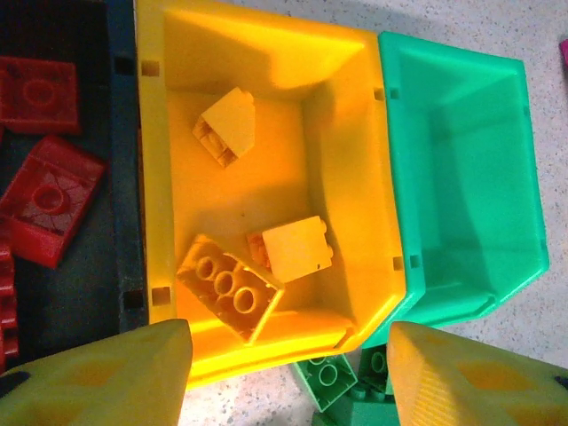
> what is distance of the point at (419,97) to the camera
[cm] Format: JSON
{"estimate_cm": 25.4}
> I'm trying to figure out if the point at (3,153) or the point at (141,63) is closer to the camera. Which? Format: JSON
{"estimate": "point at (141,63)"}
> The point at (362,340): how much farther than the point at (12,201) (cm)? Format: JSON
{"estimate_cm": 4.5}
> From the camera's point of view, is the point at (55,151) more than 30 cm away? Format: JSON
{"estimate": false}
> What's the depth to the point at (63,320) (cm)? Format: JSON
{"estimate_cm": 18.1}
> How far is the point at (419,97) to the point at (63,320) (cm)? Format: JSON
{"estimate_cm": 26.9}
